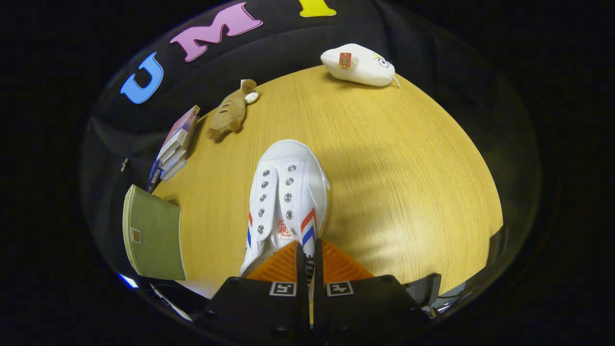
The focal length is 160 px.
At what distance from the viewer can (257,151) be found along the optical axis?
12.70 inches

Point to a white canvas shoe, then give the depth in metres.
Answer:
(287,192), 0.141 metres

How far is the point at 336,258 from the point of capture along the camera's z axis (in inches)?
3.99

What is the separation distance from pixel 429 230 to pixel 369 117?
243mm

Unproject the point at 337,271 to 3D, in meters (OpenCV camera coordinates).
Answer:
(0.016, 0.068, 0.084)

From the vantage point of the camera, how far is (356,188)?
217mm

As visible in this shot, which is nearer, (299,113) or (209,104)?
(299,113)

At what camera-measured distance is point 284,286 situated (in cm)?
6.2

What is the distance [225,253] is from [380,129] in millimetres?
392

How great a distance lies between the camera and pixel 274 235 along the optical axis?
0.136 meters

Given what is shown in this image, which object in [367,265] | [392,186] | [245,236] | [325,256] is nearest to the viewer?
[325,256]

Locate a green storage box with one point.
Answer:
(153, 238)

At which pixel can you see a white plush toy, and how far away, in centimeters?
(360, 65), 23.8 centimeters

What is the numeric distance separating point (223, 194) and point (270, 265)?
268 millimetres

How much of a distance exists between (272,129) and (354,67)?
0.251 meters

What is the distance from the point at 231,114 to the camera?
0.360m

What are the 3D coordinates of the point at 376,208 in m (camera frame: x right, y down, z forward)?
(0.086, 0.045, 0.195)

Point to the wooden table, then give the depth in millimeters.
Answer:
[408,182], 193 millimeters

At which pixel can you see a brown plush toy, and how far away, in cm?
(230, 113), 35.9 cm

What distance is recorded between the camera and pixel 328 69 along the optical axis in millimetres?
310

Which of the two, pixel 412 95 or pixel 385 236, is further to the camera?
pixel 412 95

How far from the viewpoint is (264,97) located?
0.443 m
